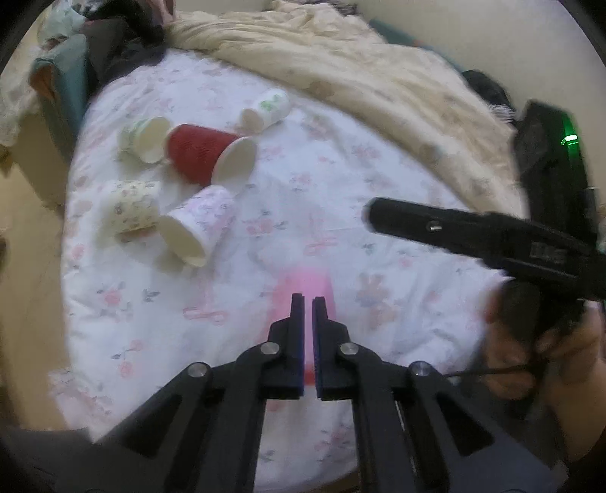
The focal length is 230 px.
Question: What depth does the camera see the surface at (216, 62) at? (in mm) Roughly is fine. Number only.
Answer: 491

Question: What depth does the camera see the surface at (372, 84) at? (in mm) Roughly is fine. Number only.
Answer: 461

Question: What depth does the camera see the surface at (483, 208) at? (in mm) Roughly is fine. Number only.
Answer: 408

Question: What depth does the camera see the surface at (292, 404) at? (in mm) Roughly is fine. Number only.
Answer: 196

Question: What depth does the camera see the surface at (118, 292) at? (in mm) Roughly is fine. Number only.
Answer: 196

